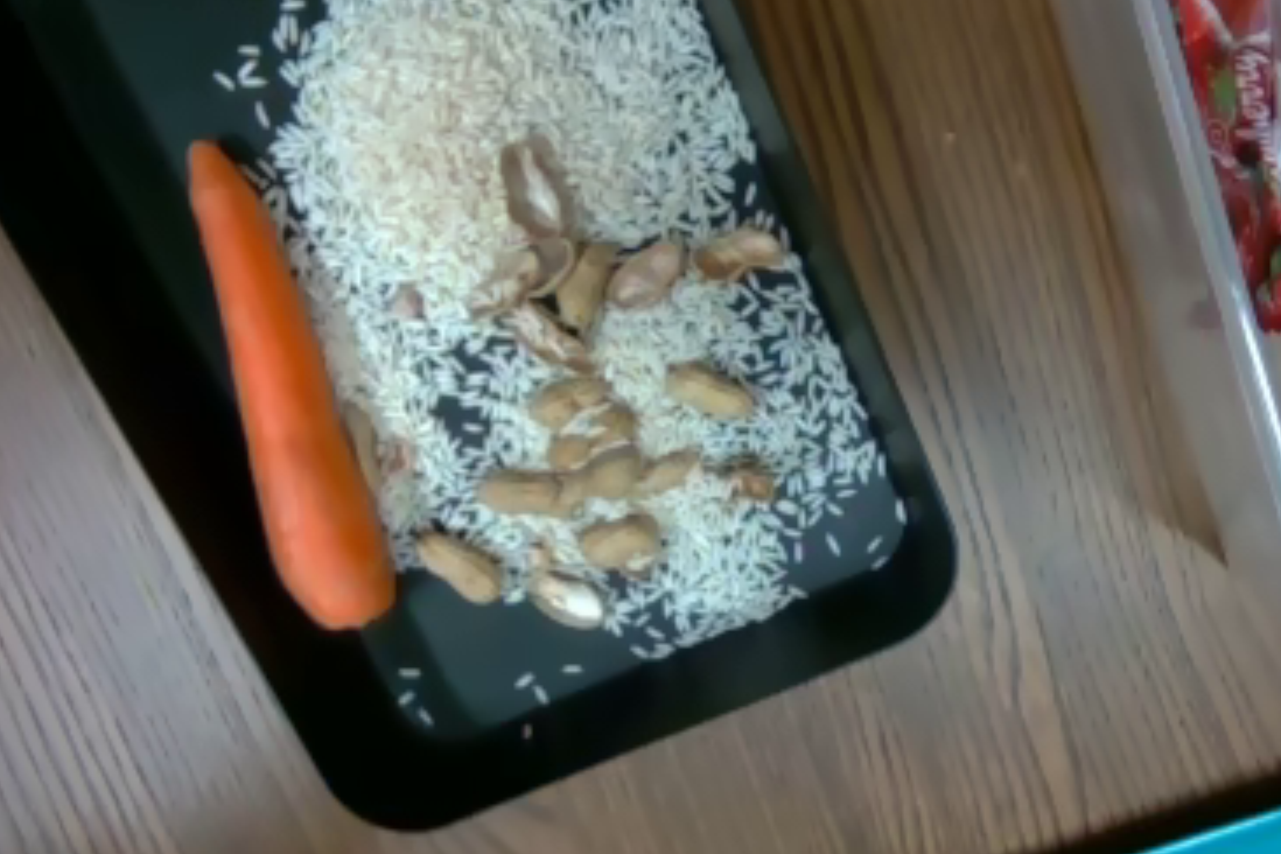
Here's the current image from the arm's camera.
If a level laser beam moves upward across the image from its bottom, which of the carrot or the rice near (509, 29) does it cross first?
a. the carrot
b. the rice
a.
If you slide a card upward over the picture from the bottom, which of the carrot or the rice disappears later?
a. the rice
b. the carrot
a.
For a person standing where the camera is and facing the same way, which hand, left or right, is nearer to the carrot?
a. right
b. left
b.
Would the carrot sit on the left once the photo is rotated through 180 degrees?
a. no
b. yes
a.
